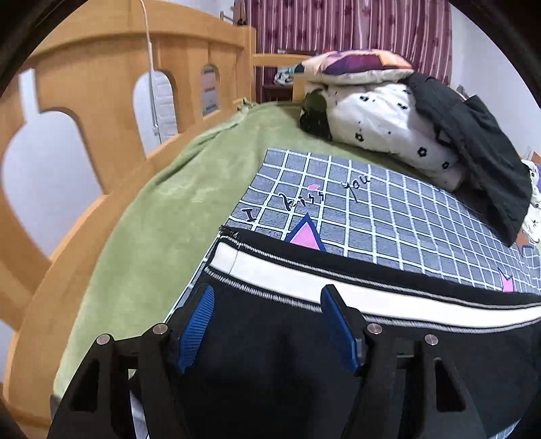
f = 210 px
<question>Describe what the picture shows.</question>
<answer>Two dark gripper fingers reach over a bed with a black and white cloth, a dark blue checked sheet and a green cover, with pillows and bunched fabric at the far end.</answer>
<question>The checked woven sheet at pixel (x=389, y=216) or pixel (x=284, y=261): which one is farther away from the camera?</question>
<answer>checked woven sheet at pixel (x=389, y=216)</answer>
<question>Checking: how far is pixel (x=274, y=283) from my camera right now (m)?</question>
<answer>0.198</answer>
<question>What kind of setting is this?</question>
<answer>It is a bedroom, with the view looking across a bed that has a wooden frame.</answer>
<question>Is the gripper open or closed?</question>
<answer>It is open.</answer>
